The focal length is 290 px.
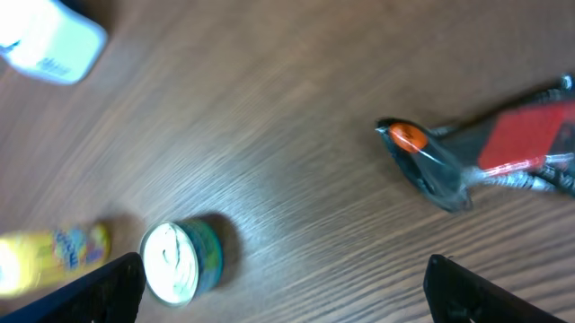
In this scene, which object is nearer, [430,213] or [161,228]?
[430,213]

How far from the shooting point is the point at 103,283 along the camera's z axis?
7.5 cm

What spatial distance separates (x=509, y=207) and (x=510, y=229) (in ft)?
0.04

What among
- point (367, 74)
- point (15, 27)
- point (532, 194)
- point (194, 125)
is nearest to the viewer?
point (532, 194)

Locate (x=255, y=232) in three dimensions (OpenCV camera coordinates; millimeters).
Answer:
(-25, 62, 248)

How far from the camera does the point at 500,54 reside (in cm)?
17.1

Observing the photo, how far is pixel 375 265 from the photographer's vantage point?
20.3 cm

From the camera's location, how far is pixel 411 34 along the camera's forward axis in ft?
0.64

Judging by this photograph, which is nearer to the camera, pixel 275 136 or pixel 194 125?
pixel 275 136

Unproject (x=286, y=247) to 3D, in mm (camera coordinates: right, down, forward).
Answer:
(1, 70, 235)

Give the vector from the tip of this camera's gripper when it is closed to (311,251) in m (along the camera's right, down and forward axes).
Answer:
(0.021, 0.036, 0.130)

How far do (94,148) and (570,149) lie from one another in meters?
0.44

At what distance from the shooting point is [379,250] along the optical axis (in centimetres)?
20.1

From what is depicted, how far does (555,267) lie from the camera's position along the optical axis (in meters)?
0.16

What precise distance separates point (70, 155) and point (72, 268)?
0.16 metres

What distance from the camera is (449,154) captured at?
160 millimetres

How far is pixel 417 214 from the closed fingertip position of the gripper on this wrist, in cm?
13.0

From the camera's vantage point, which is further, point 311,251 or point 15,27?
point 15,27

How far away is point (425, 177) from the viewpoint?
0.16m

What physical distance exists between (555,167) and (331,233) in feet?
0.45

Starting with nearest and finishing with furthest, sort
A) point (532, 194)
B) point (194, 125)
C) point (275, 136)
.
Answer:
1. point (532, 194)
2. point (275, 136)
3. point (194, 125)

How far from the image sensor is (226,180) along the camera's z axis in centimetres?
26.3

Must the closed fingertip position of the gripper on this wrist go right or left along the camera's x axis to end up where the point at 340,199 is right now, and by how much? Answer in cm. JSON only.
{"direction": "right", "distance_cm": 4.1}

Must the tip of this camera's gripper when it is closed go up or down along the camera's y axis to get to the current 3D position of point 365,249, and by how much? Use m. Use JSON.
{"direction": "down", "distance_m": 0.029}

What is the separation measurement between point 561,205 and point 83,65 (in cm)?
47.0

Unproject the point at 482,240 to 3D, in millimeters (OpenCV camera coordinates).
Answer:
(119, 49, 174)

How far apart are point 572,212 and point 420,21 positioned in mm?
141
